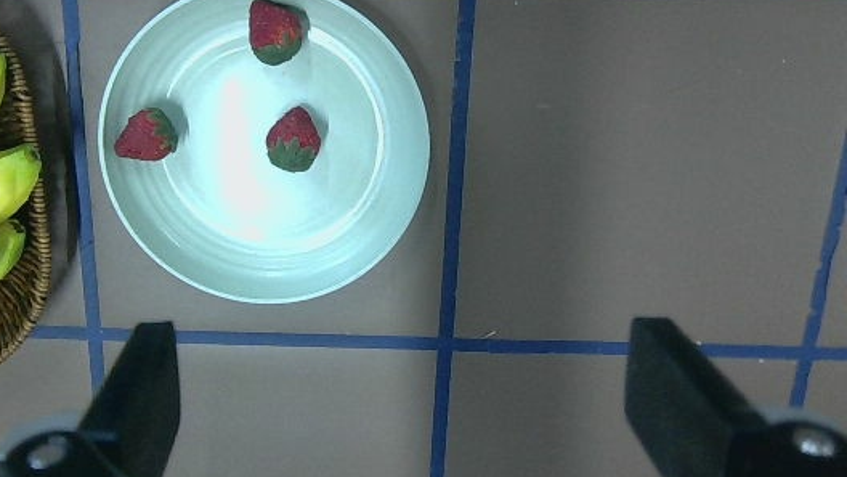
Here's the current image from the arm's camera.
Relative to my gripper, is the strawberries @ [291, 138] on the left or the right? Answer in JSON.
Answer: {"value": "left"}
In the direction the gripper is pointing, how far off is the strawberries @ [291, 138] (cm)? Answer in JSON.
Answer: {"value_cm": 27.5}
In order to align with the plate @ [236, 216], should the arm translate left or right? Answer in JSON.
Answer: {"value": "left"}
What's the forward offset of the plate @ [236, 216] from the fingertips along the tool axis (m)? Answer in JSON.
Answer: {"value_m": 0.307}
